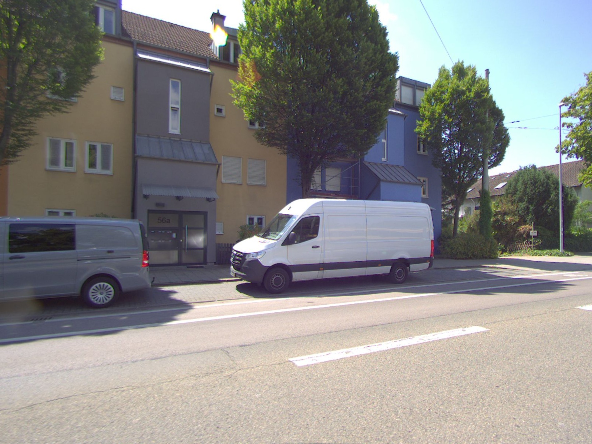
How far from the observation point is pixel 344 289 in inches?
405

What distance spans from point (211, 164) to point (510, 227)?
2511 cm

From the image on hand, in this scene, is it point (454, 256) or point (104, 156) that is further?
point (454, 256)

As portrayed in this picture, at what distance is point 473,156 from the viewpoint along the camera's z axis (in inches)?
788

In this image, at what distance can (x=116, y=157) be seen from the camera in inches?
623

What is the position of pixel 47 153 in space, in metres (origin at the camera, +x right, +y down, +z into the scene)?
(-9.64, -2.57, 14.98)

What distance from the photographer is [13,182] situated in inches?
567

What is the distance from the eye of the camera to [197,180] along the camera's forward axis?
14755 millimetres

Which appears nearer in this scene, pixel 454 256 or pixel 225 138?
pixel 225 138

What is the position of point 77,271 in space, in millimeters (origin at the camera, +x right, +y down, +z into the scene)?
(-4647, 1004, 8125)

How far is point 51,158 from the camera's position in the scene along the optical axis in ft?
49.2

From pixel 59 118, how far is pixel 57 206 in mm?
3308

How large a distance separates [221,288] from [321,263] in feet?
9.58

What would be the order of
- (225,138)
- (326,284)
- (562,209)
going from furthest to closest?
1. (562,209)
2. (225,138)
3. (326,284)

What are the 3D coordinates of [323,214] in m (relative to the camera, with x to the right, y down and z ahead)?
(0.83, -0.22, 10.69)

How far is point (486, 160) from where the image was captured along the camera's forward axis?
71.7ft

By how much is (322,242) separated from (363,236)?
1.46 meters

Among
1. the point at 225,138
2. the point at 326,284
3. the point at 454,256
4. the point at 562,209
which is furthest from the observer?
the point at 562,209

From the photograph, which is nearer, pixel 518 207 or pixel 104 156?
pixel 104 156

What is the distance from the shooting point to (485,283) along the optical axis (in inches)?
409

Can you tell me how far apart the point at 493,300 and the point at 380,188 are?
11916mm

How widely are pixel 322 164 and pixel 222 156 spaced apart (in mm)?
4933

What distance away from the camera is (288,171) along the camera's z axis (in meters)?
19.2
